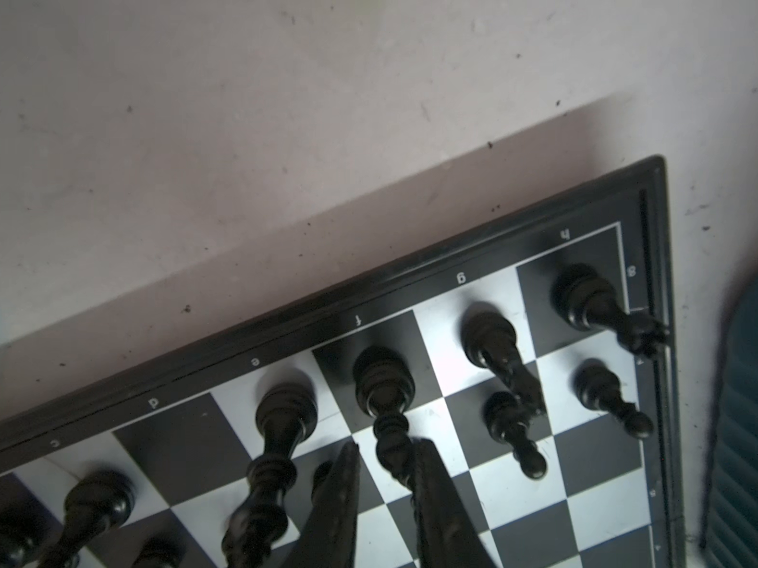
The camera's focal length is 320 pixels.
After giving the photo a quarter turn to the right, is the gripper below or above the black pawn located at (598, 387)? Above
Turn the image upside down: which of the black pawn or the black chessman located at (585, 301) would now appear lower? The black chessman
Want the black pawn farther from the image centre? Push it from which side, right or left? Left
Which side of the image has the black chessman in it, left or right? Right
